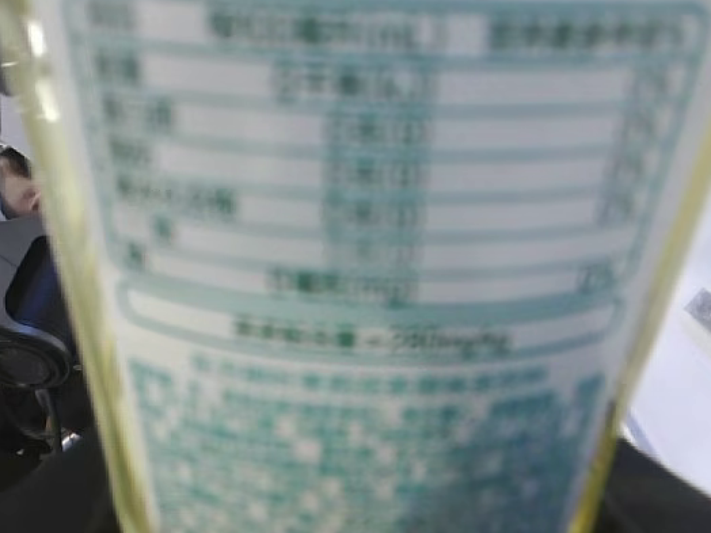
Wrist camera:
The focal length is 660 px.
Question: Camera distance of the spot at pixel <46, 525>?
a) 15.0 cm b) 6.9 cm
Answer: b) 6.9 cm

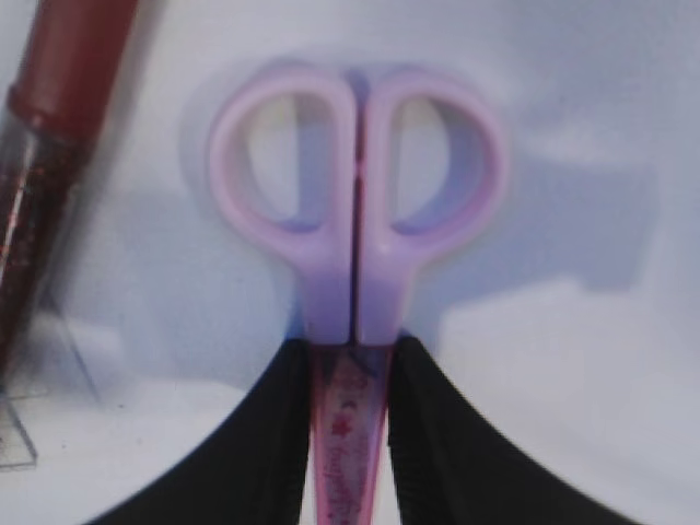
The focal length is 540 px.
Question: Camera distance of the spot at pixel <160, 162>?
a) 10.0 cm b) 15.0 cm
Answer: a) 10.0 cm

